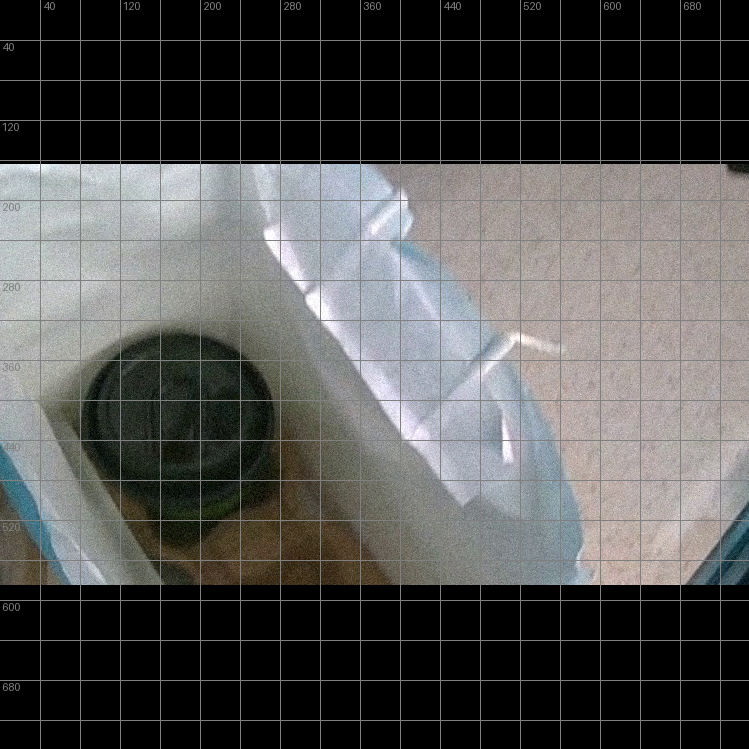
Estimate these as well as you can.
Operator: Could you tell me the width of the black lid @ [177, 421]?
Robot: 9.0 cm.
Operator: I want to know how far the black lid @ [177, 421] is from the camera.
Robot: 34.2 cm.
